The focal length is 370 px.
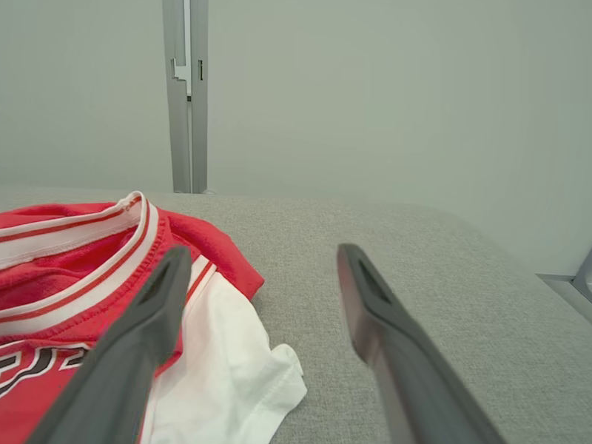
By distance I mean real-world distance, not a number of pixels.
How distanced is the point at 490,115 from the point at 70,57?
82.7 centimetres

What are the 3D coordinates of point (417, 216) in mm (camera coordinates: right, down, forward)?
(160, -7, 508)

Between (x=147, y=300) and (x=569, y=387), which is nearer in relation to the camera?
(x=147, y=300)

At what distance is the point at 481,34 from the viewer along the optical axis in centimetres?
70.8

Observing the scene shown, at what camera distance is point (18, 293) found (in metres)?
0.18

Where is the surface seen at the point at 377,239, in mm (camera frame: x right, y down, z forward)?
(90, 20, 423)

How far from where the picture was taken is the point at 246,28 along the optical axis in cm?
65.0

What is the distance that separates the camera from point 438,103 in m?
0.76

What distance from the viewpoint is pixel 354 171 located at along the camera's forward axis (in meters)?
0.81

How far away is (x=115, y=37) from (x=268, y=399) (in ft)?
2.20

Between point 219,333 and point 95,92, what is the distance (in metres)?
0.63

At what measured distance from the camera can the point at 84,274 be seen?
8.03 inches

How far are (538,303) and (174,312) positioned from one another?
397 mm

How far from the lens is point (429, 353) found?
0.07m

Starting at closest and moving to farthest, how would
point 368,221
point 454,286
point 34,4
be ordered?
1. point 454,286
2. point 368,221
3. point 34,4

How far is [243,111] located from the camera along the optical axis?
28.26 inches

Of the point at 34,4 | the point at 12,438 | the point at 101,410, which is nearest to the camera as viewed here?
the point at 101,410

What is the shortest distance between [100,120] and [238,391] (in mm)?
662

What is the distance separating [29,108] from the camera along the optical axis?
0.64 metres

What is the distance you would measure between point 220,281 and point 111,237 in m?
0.08

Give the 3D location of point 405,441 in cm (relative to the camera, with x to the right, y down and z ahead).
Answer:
(1.9, 3.9, 6.7)

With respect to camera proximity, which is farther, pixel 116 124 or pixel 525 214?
pixel 525 214

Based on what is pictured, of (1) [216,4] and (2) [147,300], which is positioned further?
(1) [216,4]
